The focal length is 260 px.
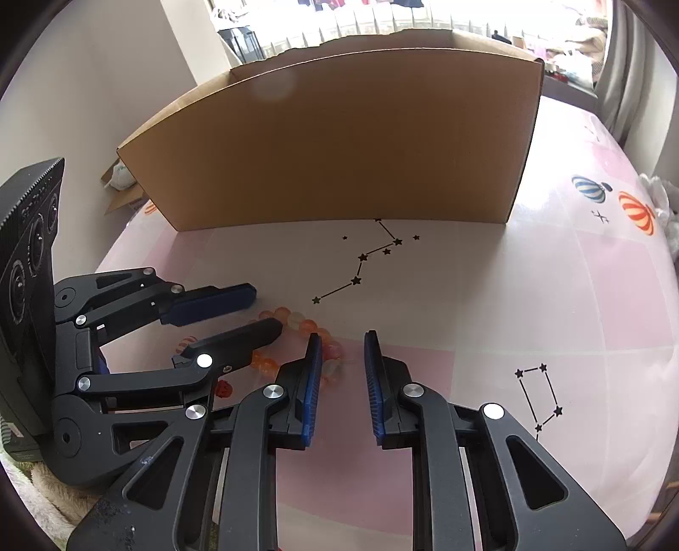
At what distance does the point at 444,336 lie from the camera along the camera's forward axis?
12.7 cm

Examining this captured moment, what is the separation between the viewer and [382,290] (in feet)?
0.488

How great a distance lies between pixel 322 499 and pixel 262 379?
77 mm

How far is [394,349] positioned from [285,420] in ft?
0.249

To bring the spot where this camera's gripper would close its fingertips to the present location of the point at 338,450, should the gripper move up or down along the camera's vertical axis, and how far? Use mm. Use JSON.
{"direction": "down", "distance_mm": 46}

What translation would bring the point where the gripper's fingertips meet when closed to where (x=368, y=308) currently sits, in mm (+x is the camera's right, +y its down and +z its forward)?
(12, -21, 16)

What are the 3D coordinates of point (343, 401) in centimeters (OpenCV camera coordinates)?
(-0.1, 6.0, 12.0)

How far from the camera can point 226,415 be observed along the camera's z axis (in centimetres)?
6.8

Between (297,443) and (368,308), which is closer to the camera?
(297,443)

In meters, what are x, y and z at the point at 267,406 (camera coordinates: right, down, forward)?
(-0.023, 0.037, 0.068)

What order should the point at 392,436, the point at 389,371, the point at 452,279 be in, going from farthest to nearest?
1. the point at 452,279
2. the point at 389,371
3. the point at 392,436

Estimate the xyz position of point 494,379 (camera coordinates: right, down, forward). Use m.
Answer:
(0.075, 0.050, 0.109)

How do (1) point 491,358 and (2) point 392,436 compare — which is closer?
(2) point 392,436

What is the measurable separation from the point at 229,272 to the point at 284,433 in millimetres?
148

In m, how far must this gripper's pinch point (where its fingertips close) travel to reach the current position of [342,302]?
0.032

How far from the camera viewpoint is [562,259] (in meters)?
0.131

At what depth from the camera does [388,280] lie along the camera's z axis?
5.96 inches

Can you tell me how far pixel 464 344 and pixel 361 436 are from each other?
70mm

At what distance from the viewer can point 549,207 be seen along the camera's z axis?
0.155 meters

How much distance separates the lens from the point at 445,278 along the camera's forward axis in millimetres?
144

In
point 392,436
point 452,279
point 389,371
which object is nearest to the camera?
point 392,436

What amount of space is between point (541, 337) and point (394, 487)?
0.359 feet

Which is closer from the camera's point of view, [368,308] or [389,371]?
[389,371]

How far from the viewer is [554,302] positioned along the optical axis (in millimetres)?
119

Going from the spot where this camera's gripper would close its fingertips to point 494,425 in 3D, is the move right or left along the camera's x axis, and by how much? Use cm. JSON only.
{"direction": "right", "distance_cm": 4.1}

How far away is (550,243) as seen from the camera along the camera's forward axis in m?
0.140

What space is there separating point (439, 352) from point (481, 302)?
0.125ft
